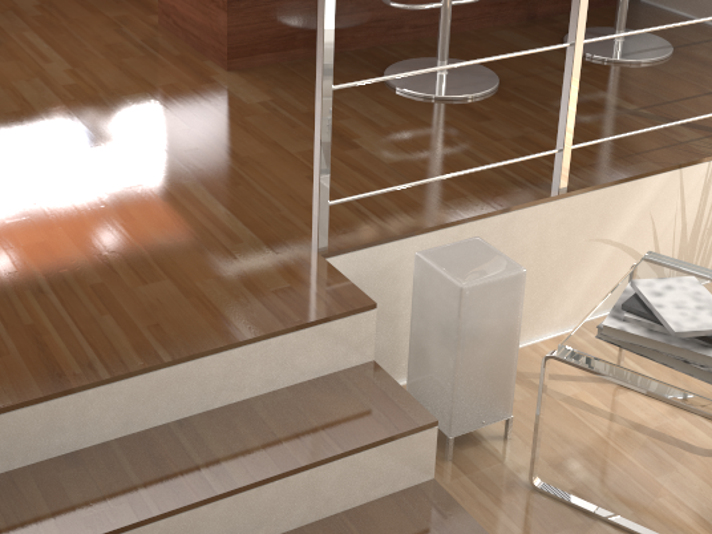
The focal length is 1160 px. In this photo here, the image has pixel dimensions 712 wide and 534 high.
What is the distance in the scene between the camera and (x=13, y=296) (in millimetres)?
2616

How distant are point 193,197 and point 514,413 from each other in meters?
1.00

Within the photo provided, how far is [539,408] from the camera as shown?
9.05 feet

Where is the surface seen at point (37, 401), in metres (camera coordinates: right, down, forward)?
(-0.63, 0.27, 2.30)

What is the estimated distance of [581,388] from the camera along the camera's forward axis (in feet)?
10.6

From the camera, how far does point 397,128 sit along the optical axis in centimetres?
358

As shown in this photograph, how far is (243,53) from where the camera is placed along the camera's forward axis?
3.97 metres

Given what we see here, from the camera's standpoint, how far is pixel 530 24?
14.9 feet

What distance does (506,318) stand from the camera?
2820 millimetres

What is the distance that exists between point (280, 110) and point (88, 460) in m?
1.59

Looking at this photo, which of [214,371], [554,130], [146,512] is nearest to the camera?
[146,512]

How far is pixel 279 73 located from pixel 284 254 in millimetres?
1284

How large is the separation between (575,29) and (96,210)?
1.33m

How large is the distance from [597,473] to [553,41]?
196cm

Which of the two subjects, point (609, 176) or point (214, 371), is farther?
point (609, 176)

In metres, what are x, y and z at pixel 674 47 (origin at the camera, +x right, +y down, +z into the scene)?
(1.17, -0.81, 4.36)

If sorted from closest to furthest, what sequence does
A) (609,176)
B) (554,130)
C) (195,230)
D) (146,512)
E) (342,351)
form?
(146,512)
(342,351)
(195,230)
(609,176)
(554,130)

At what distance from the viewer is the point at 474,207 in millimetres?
3118

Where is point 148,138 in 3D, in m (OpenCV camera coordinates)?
(-0.62, -0.38, 3.43)

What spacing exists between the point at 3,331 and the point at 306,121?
4.57 ft

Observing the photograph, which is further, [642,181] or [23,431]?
[642,181]

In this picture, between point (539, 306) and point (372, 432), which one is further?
point (539, 306)

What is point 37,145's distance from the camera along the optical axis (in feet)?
11.0
